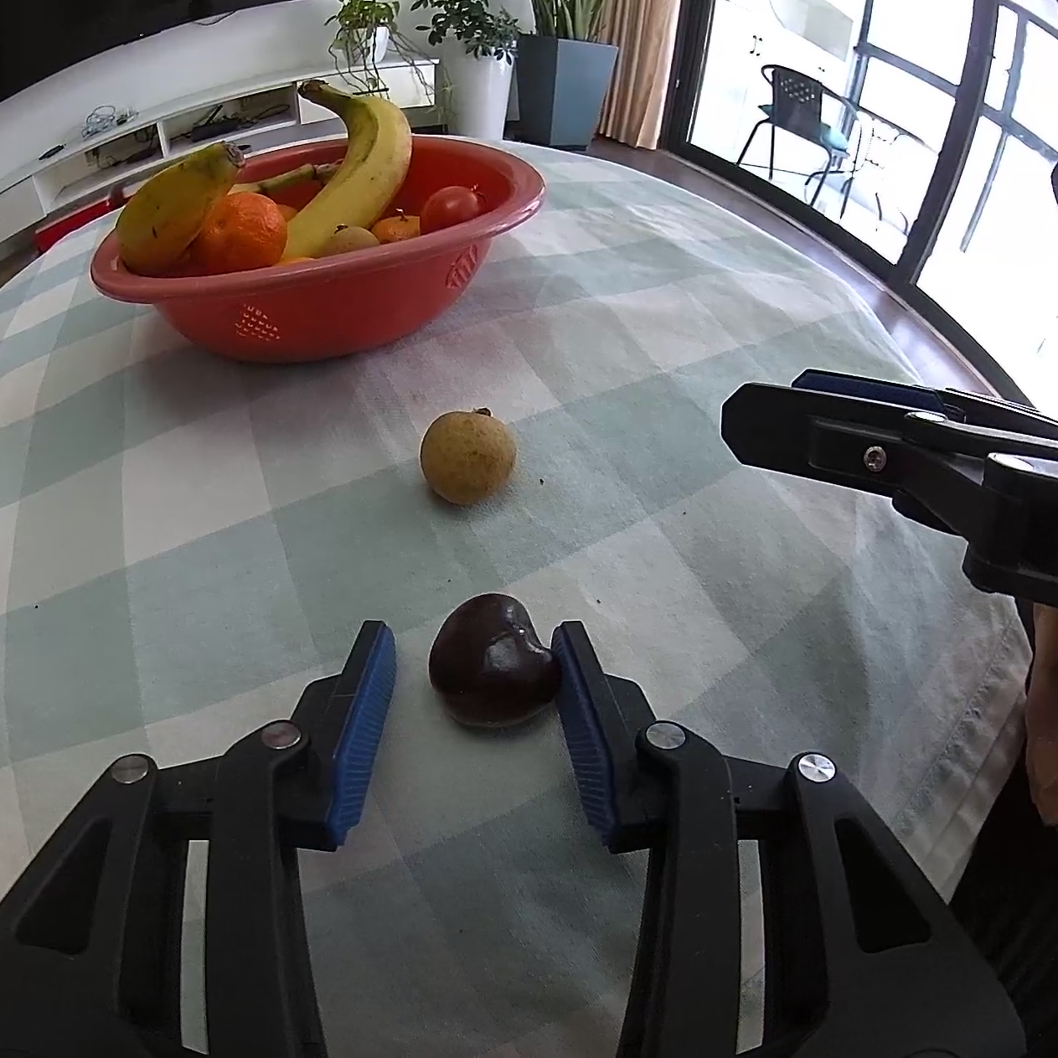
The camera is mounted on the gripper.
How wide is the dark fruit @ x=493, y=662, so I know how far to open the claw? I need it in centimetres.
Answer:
2.6 cm
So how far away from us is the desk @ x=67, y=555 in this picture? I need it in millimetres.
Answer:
135 mm
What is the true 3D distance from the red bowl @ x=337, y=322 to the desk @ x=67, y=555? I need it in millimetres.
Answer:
123 mm
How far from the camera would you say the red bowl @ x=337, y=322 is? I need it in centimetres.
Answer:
16.1 cm
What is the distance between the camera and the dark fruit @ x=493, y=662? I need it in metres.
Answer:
0.106 m
